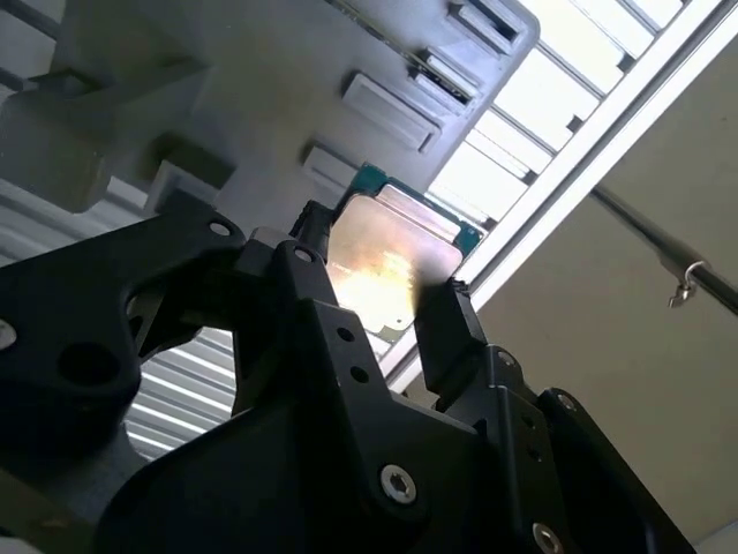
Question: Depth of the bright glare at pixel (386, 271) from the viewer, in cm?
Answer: approximately 13.9 cm

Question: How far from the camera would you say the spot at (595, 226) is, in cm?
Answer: approximately 120.5 cm

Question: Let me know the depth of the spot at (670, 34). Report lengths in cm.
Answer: approximately 25.0 cm

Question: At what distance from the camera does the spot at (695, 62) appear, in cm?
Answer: approximately 25.7 cm

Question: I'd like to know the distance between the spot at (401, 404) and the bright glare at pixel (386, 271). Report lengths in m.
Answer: approximately 0.061 m

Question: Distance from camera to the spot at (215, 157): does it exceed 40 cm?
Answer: nope

